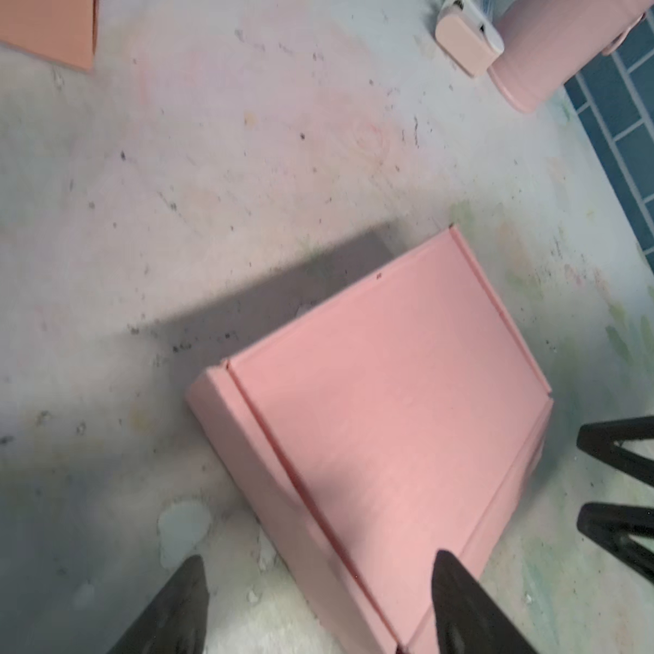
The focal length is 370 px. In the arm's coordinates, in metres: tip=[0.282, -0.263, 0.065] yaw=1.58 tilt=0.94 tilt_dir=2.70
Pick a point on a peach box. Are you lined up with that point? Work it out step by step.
Peach box: at (376, 418)
Spot straight below the gripper: (236, 549)
Offset right in the picture ≈ 0.033 m
Offset up in the picture ≈ 0.042 m
Picture right, in the arm's axes = (cos(yaw), sin(yaw)) = (cos(1.58), sin(1.58)) = (-0.009, 1.000)
Picture up, in the arm's axes = (-sin(yaw), cos(yaw)) = (-1.000, -0.009)
Move = offset right × picture right + offset up × picture up = 0.033 × (-0.009, 1.000) + 0.042 × (-1.000, -0.009) = (-0.042, 0.033) m
Target = tip + move = (0.282, -0.263) + (-0.042, 0.033) = (0.240, -0.230) m
Length of the move = √((-0.042)² + 0.033²) = 0.053 m
Lined up (within 0.02 m)? 0.053 ≥ 0.02, so no
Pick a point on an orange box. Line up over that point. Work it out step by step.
Orange box: at (53, 28)
Spot straight below the gripper: (236, 549)
Offset right in the picture ≈ -0.092 m
Offset up in the picture ≈ 0.178 m
Picture right, in the arm's axes = (cos(yaw), sin(yaw)) = (cos(1.58), sin(1.58)) = (-0.009, 1.000)
Picture up, in the arm's axes = (-sin(yaw), cos(yaw)) = (-1.000, -0.009)
Move = offset right × picture right + offset up × picture up = -0.092 × (-0.009, 1.000) + 0.178 × (-1.000, -0.009) = (-0.177, -0.094) m
Target = tip + move = (0.282, -0.263) + (-0.177, -0.094) = (0.105, -0.357) m
Length of the move = √((-0.177)² + (-0.094)²) = 0.200 m
Lined up before moving (within 0.02 m)? 0.200 ≥ 0.02, so no
